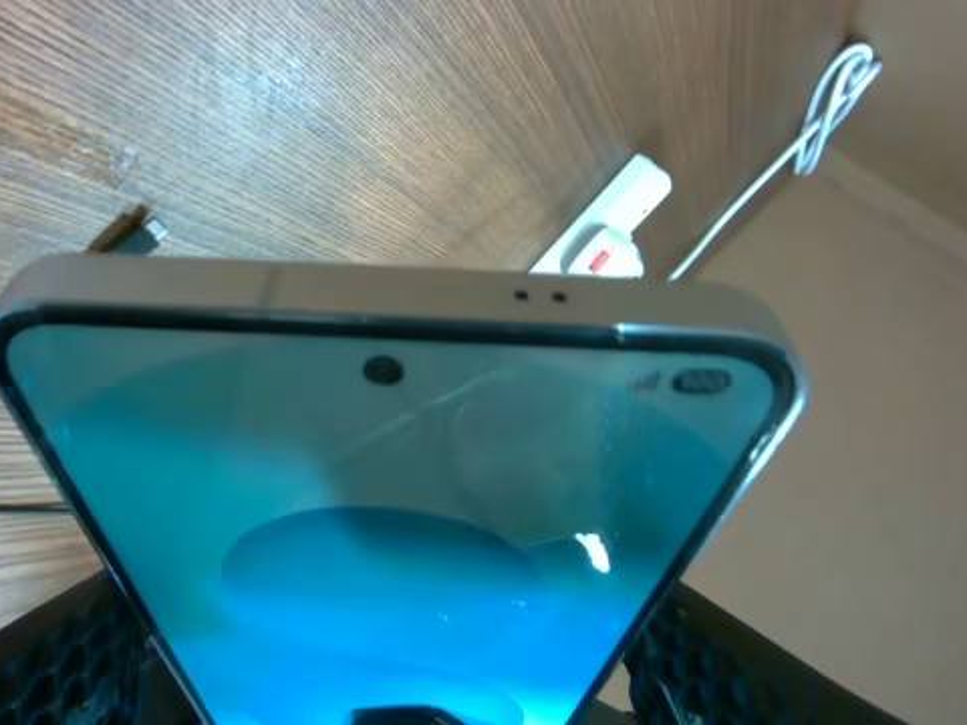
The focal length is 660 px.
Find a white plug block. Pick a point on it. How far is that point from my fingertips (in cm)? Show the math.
Where the fingertips would meet: pixel (393, 596), depth ≈ 9.5 cm
White plug block: pixel (621, 208), depth ≈ 49.0 cm
Forward = object depth − fingertip depth = 49.0 − 9.5 = 39.5 cm
Right of the fingertips ≈ 16.7 cm
Down from the fingertips ≈ -15.1 cm
Total distance = √(forward² + right² + down²) = √(39.5² + 16.7² + (-15.1)²) = 45.5 cm
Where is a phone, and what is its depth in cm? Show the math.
Position in the image: (401, 466)
Opposite edges: (60, 486), (726, 509)
Size in the image = √((726 − 60)² + (509 − 486)²) = 666 px
Physical size ≈ 6.9 cm
Distance from the camera = focal length × physical size ÷ size in the image = 660 × 6.9 ÷ 666 = 6.8 cm
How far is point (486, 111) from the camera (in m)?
0.342
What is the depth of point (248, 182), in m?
0.276
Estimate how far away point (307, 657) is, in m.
0.090
